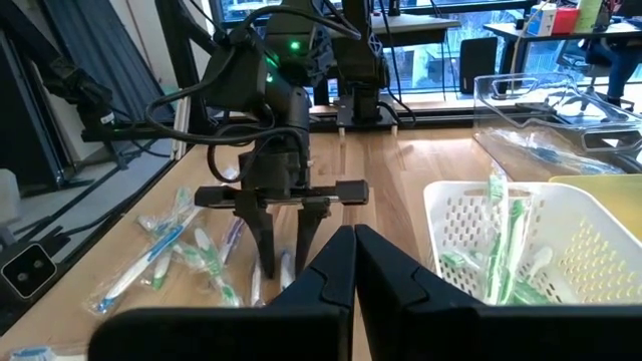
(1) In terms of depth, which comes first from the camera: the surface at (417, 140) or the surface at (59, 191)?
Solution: The surface at (417, 140).
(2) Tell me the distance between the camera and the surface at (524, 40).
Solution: 202.4 cm.
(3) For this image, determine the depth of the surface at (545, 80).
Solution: 68.2 cm.
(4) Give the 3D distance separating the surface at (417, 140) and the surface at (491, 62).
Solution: 290.0 cm.
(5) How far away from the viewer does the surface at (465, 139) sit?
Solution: 61.0 cm.
